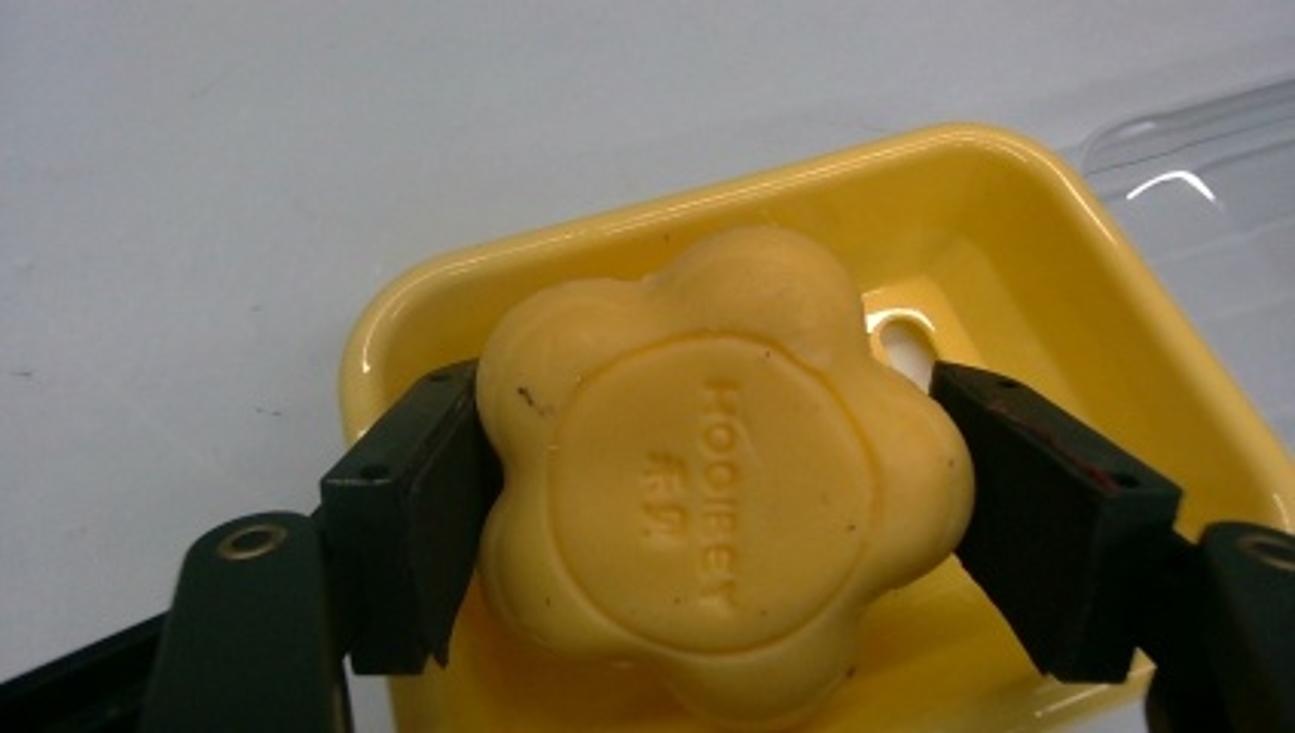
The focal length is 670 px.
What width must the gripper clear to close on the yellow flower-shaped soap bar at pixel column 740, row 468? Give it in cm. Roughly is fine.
5 centimetres
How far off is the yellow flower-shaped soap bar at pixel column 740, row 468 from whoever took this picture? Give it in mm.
70 millimetres
